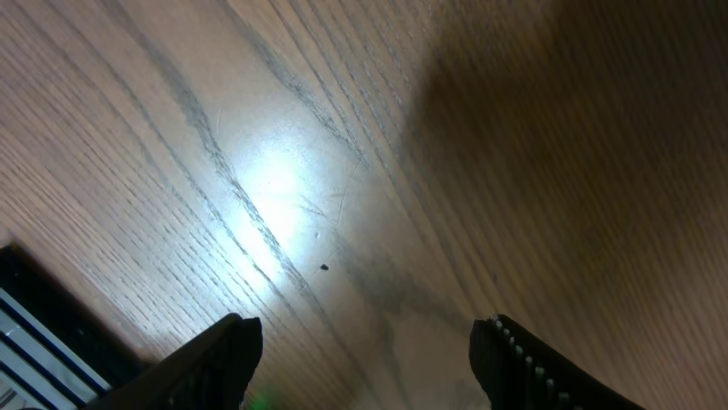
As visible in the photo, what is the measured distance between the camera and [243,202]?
0.197 metres

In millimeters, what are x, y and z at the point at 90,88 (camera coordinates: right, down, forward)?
(-139, -59, 184)

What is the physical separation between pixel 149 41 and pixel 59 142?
0.078m

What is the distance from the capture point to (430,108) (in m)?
0.174

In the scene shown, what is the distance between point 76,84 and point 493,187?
0.705 ft

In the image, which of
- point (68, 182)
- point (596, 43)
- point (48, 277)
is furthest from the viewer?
point (48, 277)

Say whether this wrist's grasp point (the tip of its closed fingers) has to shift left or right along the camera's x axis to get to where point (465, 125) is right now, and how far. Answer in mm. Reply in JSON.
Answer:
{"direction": "right", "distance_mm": 48}

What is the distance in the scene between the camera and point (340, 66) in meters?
0.171

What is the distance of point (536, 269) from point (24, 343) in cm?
30.6

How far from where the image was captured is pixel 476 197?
7.32 inches

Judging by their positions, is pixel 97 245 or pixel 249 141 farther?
pixel 97 245

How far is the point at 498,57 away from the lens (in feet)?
0.538

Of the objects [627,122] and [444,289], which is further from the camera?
[444,289]

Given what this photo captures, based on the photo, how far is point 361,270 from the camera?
205 millimetres

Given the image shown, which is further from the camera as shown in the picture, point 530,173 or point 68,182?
point 68,182

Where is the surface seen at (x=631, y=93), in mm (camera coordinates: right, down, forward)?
(119, -50, 164)

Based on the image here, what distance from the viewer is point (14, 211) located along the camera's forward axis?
212mm

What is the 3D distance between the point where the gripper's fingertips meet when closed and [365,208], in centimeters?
10.3

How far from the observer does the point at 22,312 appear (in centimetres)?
21.8

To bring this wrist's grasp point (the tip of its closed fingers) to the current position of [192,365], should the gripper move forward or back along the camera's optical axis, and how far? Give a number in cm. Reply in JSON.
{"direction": "back", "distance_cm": 2.6}

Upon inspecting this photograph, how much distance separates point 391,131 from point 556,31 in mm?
83

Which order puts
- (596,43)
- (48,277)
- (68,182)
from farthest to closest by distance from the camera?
(48,277) > (68,182) > (596,43)

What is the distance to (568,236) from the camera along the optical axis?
0.189m

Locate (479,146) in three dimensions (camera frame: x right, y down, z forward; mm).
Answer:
(54, -28, 178)

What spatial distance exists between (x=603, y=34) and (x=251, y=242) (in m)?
0.196

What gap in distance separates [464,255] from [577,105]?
9.0 centimetres

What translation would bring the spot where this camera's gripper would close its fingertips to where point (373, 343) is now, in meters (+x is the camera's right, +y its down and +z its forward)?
(0.005, 0.049, 0.126)
